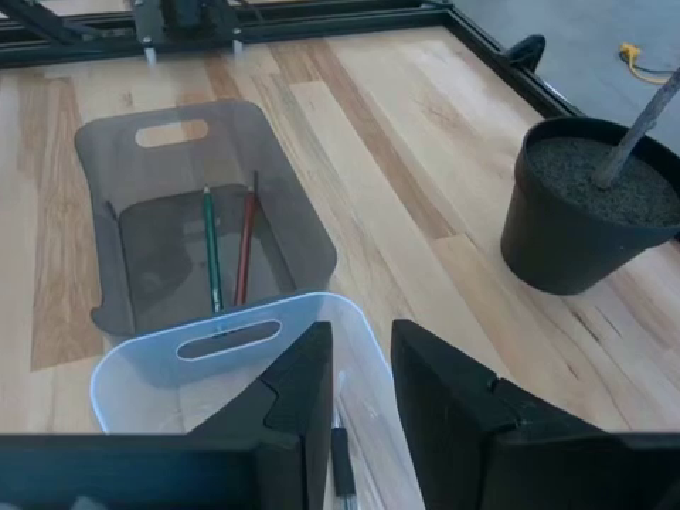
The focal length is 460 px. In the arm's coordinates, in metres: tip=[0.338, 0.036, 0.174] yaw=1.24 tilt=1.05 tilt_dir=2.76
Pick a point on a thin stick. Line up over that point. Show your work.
Thin stick: pixel (677, 80)
Spot straight below the gripper: (308, 508)
Offset right in the image ≈ 0.206 m
Offset up in the image ≈ 0.199 m
Image right, in the arm's axes = (cos(yaw), sin(yaw)) = (cos(1.24), sin(1.24)) = (0.325, 0.946)
Image up, in the arm's axes = (-sin(yaw), cos(yaw)) = (-0.946, 0.325)
Move = offset right * image right + offset up * image up = 0.206 * (0.325, 0.946) + 0.199 * (-0.946, 0.325) = (-0.121, 0.260) m
Goal = tip + move = (0.338, 0.036) + (-0.121, 0.260) = (0.217, 0.296) m
Length of the move = sqrt((-0.121)^2 + 0.260^2) = 0.287 m
Already lined up (within 0.02 m)? 0.287 >= 0.02, so no
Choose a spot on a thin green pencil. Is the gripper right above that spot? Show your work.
Thin green pencil: pixel (208, 197)
Spot straight below the gripper: (308, 508)
Offset right in the image ≈ -0.092 m
Offset up in the image ≈ 0.246 m
Image right, in the arm's axes = (cos(yaw), sin(yaw)) = (cos(1.24), sin(1.24)) = (0.325, 0.946)
Image up, in the arm's axes = (-sin(yaw), cos(yaw)) = (-0.946, 0.325)
Move = offset right * image right + offset up * image up = -0.092 * (0.325, 0.946) + 0.246 * (-0.946, 0.325) = (-0.263, -0.007) m
Goal = tip + move = (0.338, 0.036) + (-0.263, -0.007) = (0.075, 0.029) m
Length of the move = sqrt((-0.263)^2 + (-0.007)^2) = 0.263 m
Lined up (within 0.02 m)? 0.263 >= 0.02, so no
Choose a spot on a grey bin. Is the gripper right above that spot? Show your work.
Grey bin: pixel (149, 179)
Spot straight below the gripper: (308, 508)
Offset right in the image ≈ -0.140 m
Offset up in the image ≈ 0.244 m
Image right, in the arm's axes = (cos(yaw), sin(yaw)) = (cos(1.24), sin(1.24)) = (0.325, 0.946)
Image up, in the arm's axes = (-sin(yaw), cos(yaw)) = (-0.946, 0.325)
Move = offset right * image right + offset up * image up = -0.140 * (0.325, 0.946) + 0.244 * (-0.946, 0.325) = (-0.276, -0.053) m
Goal = tip + move = (0.338, 0.036) + (-0.276, -0.053) = (0.062, -0.017) m
Length of the move = sqrt((-0.276)^2 + (-0.053)^2) = 0.281 m
Lined up (within 0.02 m)? 0.281 >= 0.02, so no
